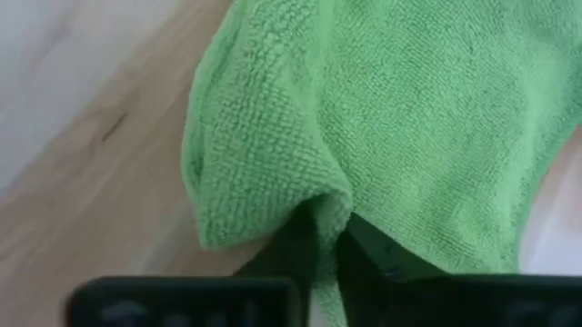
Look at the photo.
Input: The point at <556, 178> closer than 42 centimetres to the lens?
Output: Yes
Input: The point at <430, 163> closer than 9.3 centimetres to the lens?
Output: No
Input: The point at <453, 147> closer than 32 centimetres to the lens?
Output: Yes
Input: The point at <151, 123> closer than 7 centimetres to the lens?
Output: No
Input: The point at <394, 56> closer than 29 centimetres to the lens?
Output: Yes
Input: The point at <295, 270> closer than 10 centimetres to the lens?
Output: Yes
